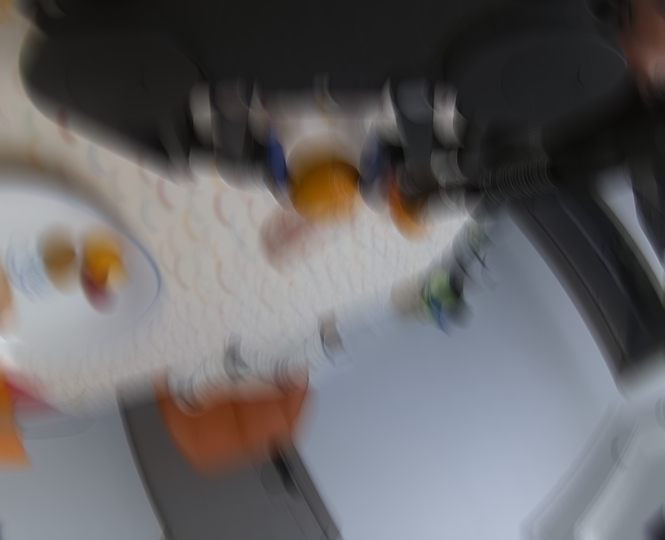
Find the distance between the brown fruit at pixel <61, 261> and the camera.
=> 14.0 centimeters.
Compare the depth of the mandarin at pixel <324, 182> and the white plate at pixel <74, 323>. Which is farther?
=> The white plate.
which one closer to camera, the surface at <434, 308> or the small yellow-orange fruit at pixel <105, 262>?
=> The small yellow-orange fruit at pixel <105, 262>.
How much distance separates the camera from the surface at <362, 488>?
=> 131.6 centimeters.
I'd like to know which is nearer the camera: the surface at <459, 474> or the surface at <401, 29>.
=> The surface at <401, 29>.
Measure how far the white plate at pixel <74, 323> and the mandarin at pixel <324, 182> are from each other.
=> 23.9 centimeters.
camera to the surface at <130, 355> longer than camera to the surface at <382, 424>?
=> No.
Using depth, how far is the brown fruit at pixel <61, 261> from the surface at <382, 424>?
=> 171.2 centimeters.
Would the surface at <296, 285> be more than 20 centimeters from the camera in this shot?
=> Yes.
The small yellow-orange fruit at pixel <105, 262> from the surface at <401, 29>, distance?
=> 19.5 centimeters.
